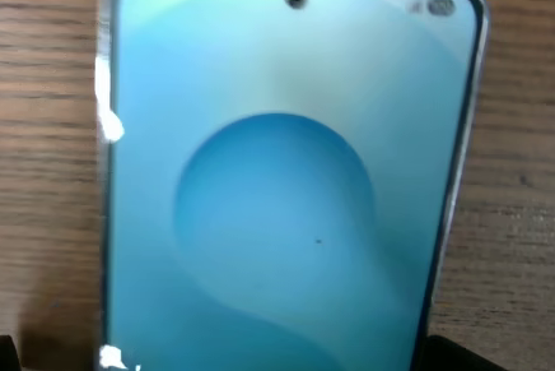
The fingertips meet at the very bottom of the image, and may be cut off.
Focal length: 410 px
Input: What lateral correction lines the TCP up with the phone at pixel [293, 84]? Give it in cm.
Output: 1.5 cm to the right to line up with the phone at pixel [293, 84].
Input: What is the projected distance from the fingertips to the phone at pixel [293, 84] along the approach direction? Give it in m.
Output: 0.013 m ahead.
